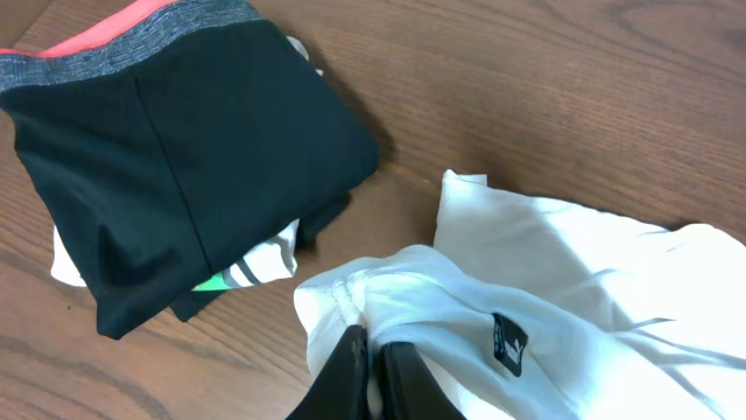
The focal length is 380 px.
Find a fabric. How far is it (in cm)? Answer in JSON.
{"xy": [192, 141], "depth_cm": 23.5}
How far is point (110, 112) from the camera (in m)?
0.237
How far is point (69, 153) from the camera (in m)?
0.224
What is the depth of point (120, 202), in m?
0.214
